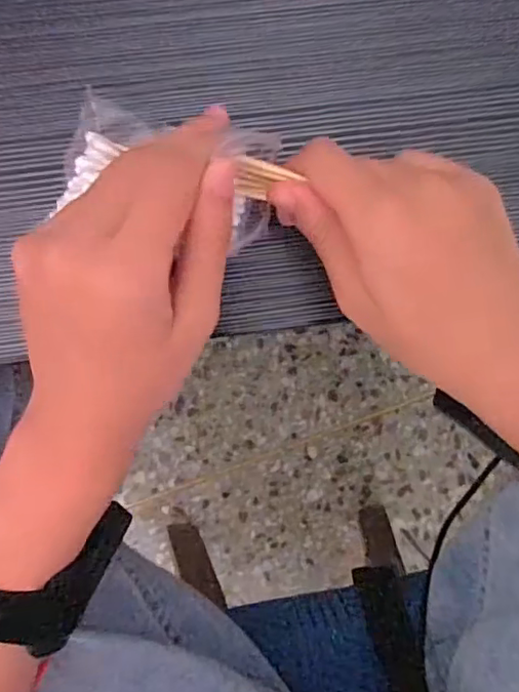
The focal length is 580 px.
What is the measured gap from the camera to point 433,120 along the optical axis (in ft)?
1.116

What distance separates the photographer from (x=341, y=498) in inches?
30.06

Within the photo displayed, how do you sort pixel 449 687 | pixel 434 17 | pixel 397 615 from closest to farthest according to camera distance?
pixel 434 17 → pixel 449 687 → pixel 397 615

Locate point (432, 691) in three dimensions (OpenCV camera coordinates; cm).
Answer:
(11.5, 23.0, 40.6)

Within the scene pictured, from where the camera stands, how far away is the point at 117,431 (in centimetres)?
21.6

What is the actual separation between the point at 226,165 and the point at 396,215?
0.205 ft

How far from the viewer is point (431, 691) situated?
16.00 inches

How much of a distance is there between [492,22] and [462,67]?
0.087 feet

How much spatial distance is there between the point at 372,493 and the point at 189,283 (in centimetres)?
62.4

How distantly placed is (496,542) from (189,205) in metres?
0.305

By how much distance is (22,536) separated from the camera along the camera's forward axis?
0.226m

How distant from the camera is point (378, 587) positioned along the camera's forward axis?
0.451m

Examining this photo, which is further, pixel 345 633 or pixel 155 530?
pixel 155 530

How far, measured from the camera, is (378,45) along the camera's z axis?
0.327m

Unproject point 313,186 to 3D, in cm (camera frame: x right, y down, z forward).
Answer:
(2.0, -6.1, 21.8)

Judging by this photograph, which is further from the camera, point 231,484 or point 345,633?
point 231,484

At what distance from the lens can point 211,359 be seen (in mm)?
751

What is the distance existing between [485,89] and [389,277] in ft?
0.620

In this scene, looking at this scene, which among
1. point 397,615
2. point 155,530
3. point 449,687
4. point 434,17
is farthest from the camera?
point 155,530

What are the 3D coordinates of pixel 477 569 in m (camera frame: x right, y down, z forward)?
(0.144, 0.147, 0.399)

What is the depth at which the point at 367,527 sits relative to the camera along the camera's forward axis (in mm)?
709

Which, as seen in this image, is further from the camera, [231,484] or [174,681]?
[231,484]

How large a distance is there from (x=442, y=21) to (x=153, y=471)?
1.952 ft
